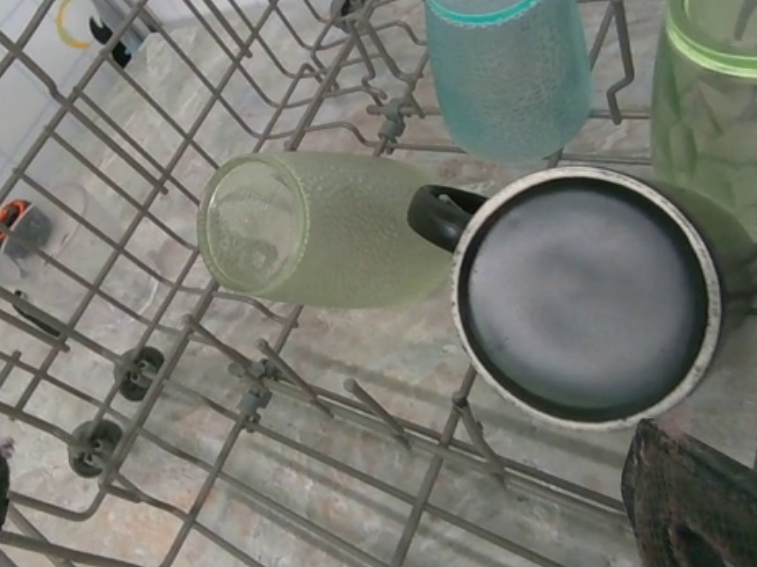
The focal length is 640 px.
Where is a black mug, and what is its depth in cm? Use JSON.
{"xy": [600, 288], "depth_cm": 18.4}
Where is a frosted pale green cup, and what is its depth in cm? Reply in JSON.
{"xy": [736, 64], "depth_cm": 19.8}
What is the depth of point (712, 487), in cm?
7.4
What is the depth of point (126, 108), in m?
0.69
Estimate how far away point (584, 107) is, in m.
0.31
